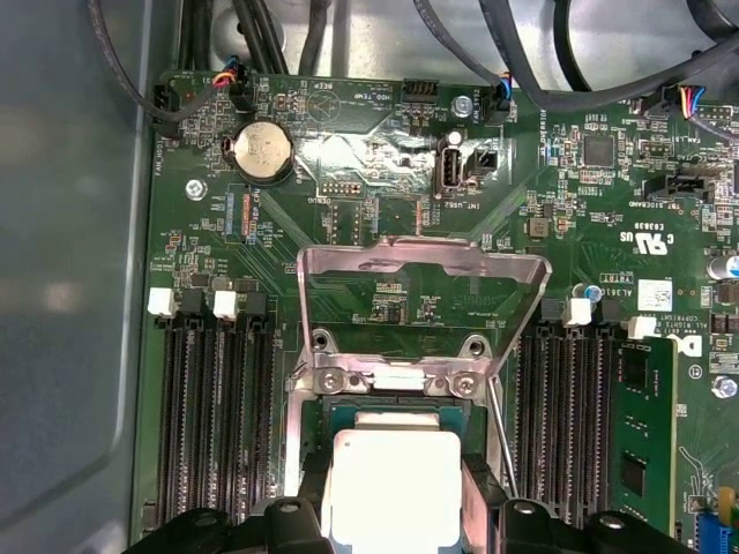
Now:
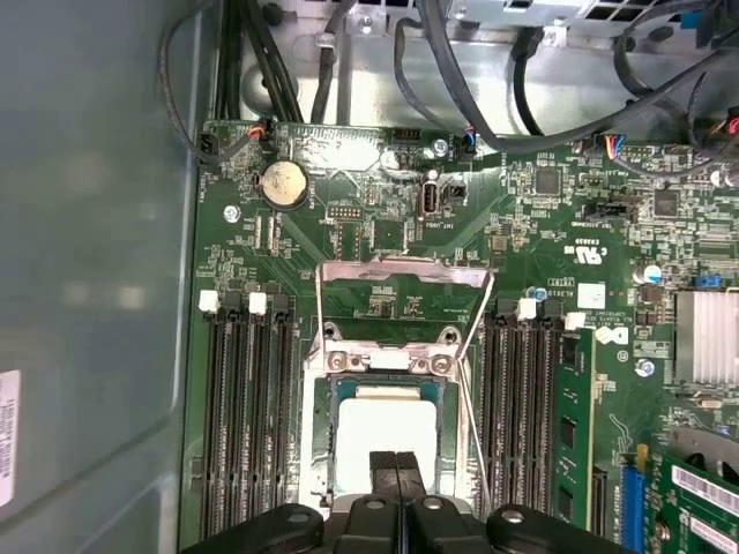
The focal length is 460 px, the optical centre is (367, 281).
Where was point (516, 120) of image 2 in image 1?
[556, 76]
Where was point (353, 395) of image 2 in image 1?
[352, 423]
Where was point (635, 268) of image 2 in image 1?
[711, 260]
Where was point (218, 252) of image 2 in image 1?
[179, 239]
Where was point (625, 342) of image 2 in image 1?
[698, 354]
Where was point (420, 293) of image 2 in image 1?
[438, 292]
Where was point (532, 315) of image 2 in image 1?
[586, 320]
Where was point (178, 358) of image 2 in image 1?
[124, 376]
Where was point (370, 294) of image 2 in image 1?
[373, 293]
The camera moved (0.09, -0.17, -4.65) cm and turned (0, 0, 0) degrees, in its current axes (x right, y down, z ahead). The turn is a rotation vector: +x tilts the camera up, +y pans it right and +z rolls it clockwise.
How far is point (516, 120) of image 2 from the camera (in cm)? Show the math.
Same point in image 1: (556, 76)
Lens distortion: small
Without the rotation = (556, 76) rotated by (0, 0, 0) degrees = (556, 76)
Shift in y = 76 - 120 = -44 px
Pixels from centre = 76 - 281 = -205 px
Depth = (focal length * move down - pixels from centre * move ahead) / shift = (460 * (-0.17) - (-205) * (-4.65)) / (-44) = (-78.2 - 953.25) / (-44) = -1031.45 / (-44) = 23.4 cm
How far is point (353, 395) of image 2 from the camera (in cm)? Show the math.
Same point in image 1: (352, 423)
Lens distortion: small
Without the rotation = (352, 423) rotated by (0, 0, 0) degrees = (352, 423)
Shift in y = 423 - 395 = 28 px
Pixels from centre = 423 - 281 = 142 px
Depth = (focal length * move down - pixels from centre * move ahead) / shift = (460 * (-0.17) - 142 * (-4.65)) / 28 = (-78.2 - (-660.3)) / 28 = 582.1 / 28 = 20.8 cm
